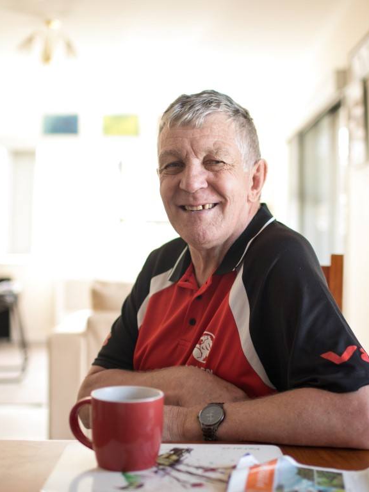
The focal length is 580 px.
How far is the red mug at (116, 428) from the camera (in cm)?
66.2
